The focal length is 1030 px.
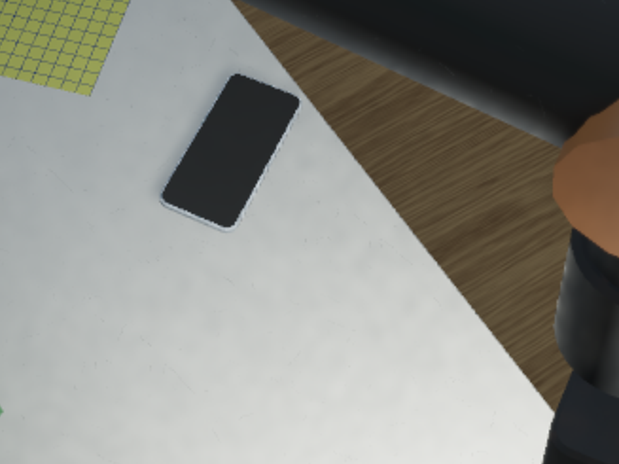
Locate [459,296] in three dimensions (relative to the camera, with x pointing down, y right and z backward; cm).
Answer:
(5.1, 12.0, -85.2)

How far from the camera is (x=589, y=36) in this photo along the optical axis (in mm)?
329

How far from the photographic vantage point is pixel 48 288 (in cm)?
83.1

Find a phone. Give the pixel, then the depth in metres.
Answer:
(231, 152), 0.891 metres

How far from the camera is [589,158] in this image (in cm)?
33.5

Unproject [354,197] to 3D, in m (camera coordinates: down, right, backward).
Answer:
(-0.029, 0.038, -0.887)

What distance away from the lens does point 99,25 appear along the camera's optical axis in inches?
37.60

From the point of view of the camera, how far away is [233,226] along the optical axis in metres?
0.86

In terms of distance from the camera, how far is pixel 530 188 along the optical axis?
1947mm

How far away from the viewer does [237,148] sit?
0.89 meters

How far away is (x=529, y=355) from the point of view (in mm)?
1798
